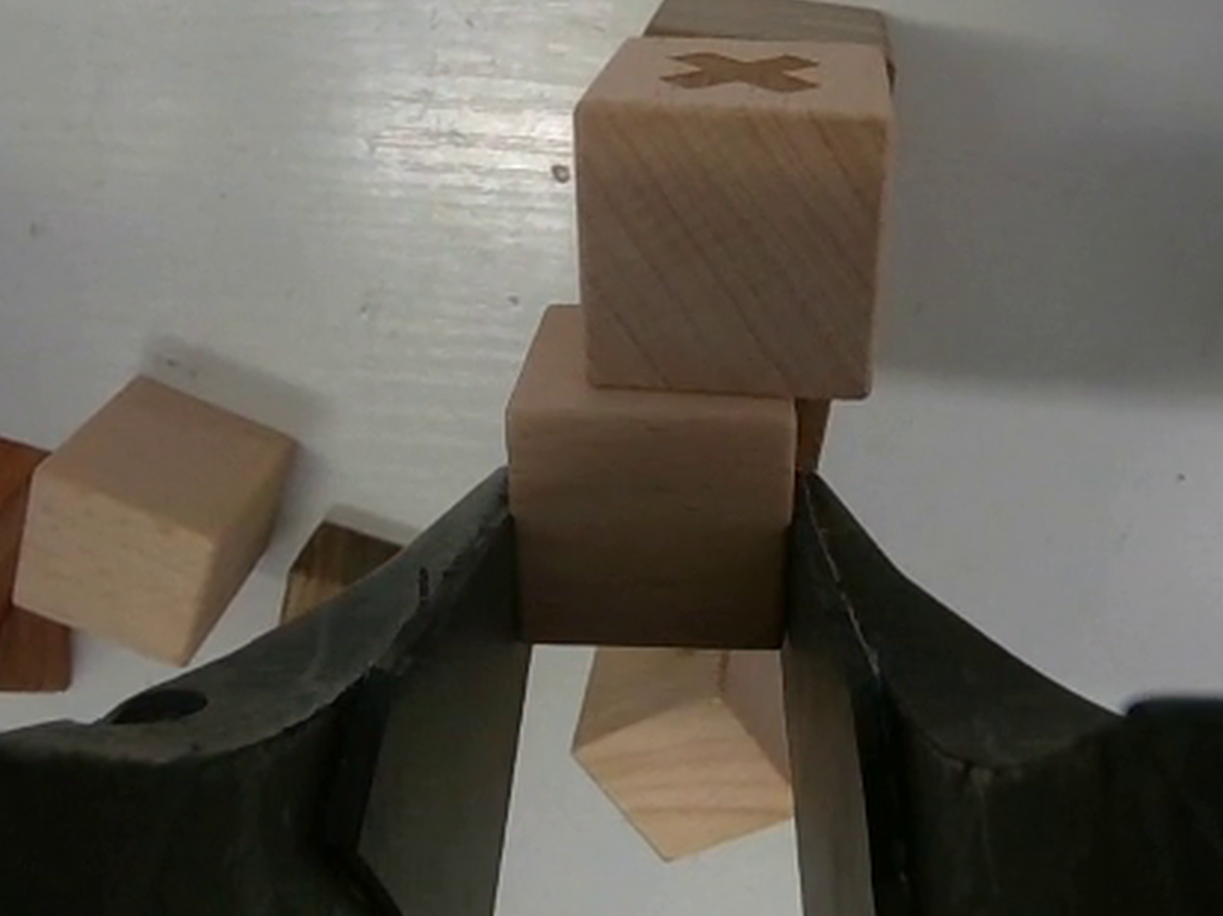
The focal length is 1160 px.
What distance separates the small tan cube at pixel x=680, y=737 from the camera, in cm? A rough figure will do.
About 18 centimeters.
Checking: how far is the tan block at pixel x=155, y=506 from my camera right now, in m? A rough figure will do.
Close to 0.18 meters.
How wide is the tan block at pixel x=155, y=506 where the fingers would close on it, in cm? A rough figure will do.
Just about 4 centimeters.
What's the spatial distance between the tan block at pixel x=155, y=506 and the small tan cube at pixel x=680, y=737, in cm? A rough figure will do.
Estimated: 9 centimeters.
